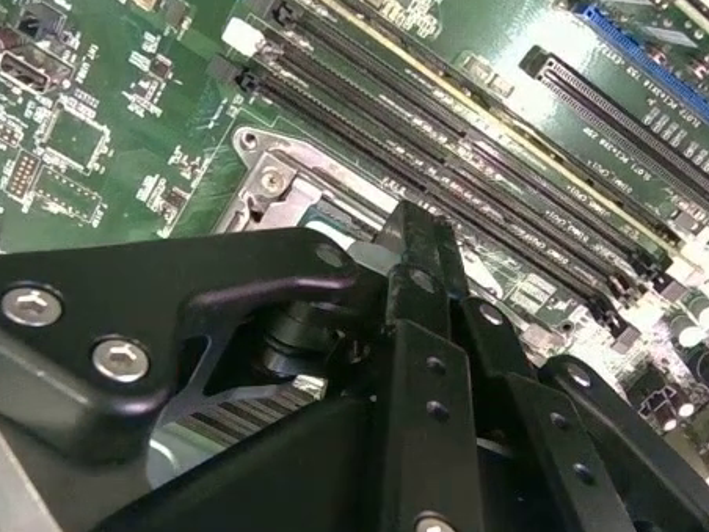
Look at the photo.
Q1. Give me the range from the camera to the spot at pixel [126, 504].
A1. That's 0.067 meters.

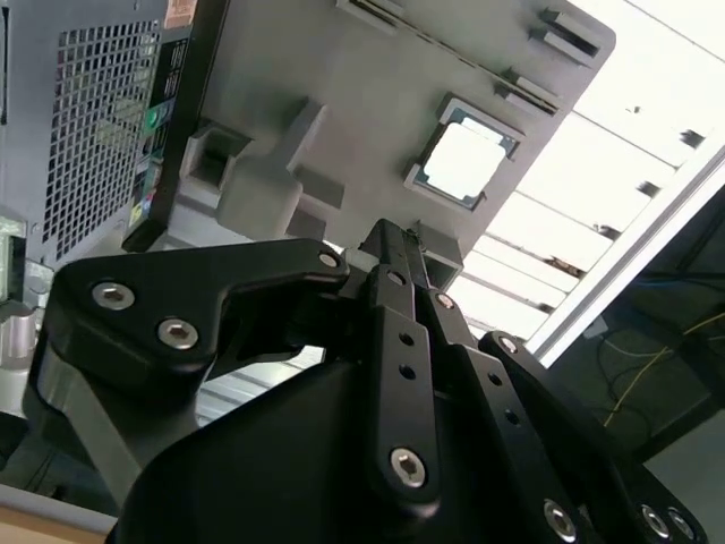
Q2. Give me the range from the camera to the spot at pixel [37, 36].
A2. That's 0.141 meters.

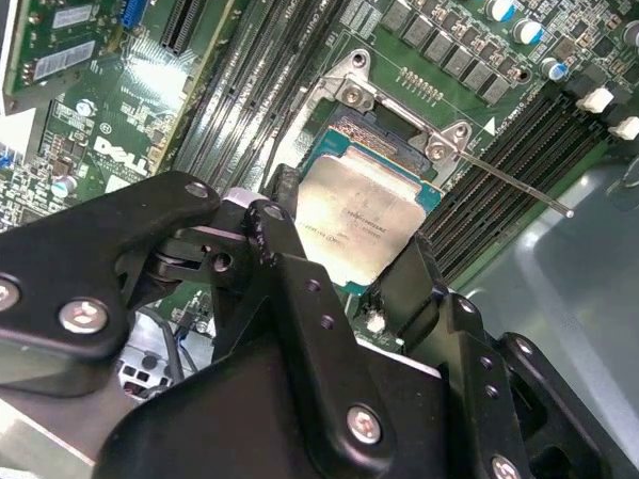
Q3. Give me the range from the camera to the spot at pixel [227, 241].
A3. That's 0.104 meters.

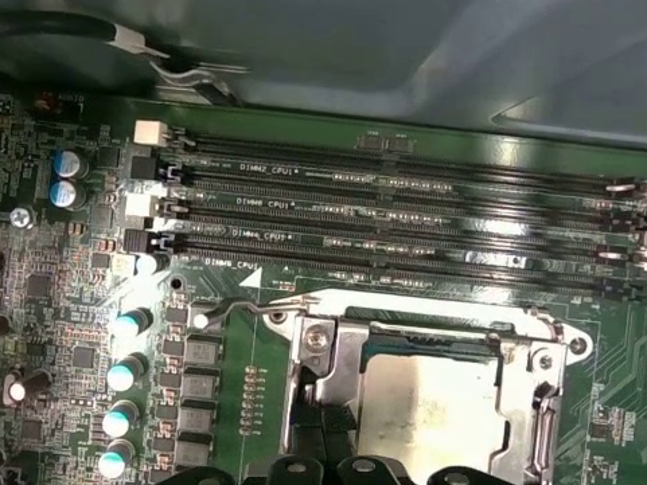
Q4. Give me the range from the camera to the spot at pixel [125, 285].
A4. That's 0.164 meters.

